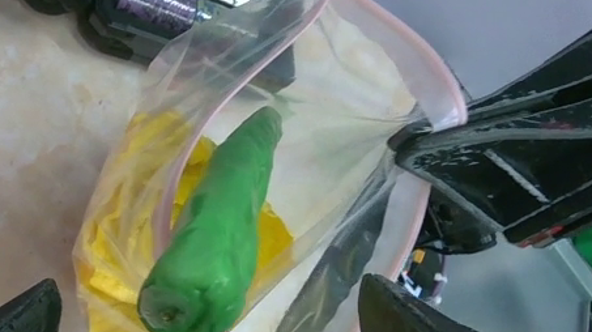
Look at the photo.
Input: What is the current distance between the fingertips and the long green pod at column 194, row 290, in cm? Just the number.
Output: 0.7
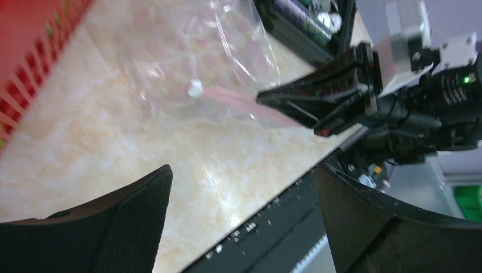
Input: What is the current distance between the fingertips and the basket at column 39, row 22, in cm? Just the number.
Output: 19.3
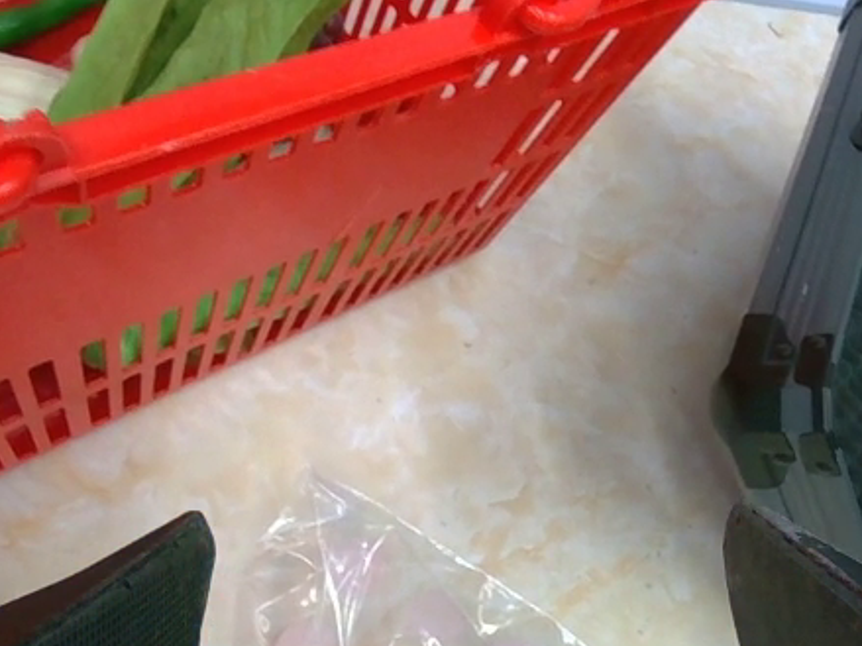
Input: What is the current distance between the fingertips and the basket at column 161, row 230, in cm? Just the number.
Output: 15.3
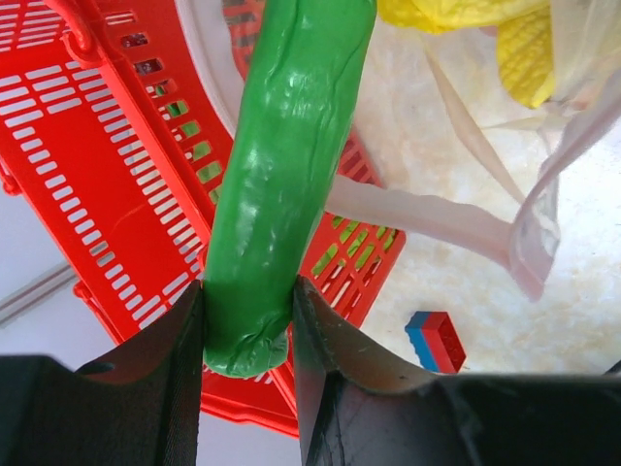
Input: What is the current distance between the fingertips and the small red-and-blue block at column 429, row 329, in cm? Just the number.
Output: 37.4
